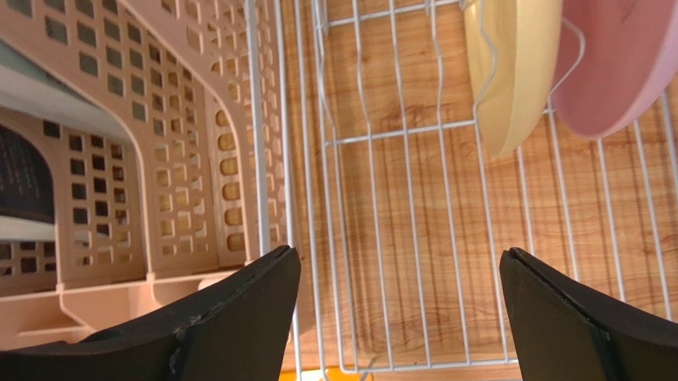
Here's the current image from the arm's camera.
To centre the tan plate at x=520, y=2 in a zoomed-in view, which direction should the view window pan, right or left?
right
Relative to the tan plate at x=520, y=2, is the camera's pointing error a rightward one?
no
